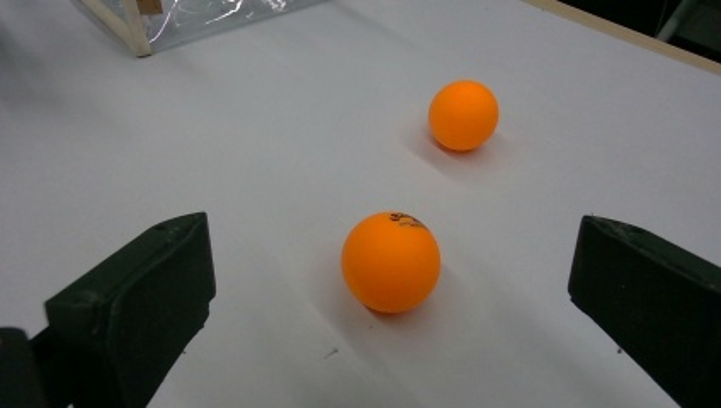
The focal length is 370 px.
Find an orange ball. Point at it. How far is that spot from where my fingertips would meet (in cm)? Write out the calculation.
Where the fingertips would meet: pixel (388, 231), depth ≈ 11.2 cm
Orange ball: pixel (391, 252), depth ≈ 13.3 cm
Forward = object depth − fingertip depth = 13.3 − 11.2 = 2.1 cm
Right of the fingertips ≈ 0.3 cm
Down from the fingertips ≈ 0.9 cm
Total distance = √(forward² + right² + down²) = √(2.1² + 0.3² + 0.9²) = 2.3 cm
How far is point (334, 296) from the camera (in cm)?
16.1
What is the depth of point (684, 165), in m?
0.230
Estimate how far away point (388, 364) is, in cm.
14.4
